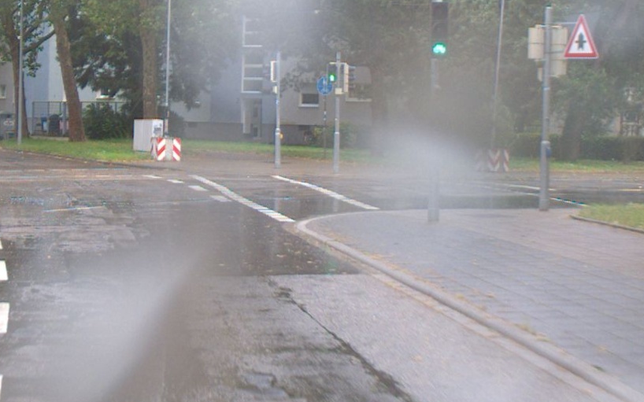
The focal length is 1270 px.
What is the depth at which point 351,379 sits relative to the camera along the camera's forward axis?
25.2 feet

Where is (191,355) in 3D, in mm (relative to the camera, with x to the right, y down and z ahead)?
(-847, 953, 8277)

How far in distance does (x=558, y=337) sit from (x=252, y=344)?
2.15 metres

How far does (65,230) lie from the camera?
16465 millimetres

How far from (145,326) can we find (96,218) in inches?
386

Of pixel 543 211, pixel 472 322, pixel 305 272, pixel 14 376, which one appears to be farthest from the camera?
pixel 543 211

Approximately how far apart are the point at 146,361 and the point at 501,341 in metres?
2.57

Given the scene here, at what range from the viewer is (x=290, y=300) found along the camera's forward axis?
428 inches

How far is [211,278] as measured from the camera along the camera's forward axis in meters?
12.1

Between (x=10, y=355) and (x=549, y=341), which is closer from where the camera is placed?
(x=10, y=355)

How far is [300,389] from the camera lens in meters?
7.34

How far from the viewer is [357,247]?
48.9 ft

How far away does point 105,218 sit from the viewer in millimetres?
19105

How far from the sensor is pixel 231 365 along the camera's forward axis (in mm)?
8123

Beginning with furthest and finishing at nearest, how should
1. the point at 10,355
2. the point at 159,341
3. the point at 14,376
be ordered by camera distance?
the point at 159,341
the point at 10,355
the point at 14,376

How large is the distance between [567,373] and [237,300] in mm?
3542

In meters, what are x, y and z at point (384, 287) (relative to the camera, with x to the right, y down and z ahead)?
(0.56, 0.74, 11.67)

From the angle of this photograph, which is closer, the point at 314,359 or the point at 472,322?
the point at 314,359

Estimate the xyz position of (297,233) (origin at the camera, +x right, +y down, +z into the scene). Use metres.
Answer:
(-0.34, 0.41, 17.30)

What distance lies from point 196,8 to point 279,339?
35.7 m

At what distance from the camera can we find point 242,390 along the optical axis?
7.36m

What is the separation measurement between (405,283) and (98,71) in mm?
66517

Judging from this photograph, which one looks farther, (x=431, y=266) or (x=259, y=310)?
(x=431, y=266)
